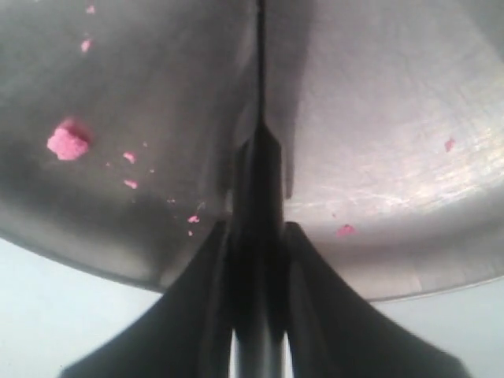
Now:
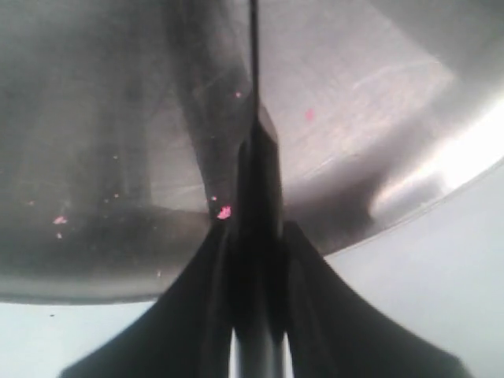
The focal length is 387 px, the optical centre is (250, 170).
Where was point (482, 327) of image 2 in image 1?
out of view
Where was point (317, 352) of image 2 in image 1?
on the gripper
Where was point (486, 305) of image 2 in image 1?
out of view
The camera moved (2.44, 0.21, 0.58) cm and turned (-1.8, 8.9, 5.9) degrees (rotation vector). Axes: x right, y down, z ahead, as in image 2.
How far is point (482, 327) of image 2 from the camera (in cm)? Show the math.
Same point in image 1: out of view, so can't triangulate
Depth by eye: about 20.3 cm
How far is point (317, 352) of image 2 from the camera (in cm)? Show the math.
Same point in image 1: it moves with the camera, so can't triangulate
Depth by eye: about 8.7 cm
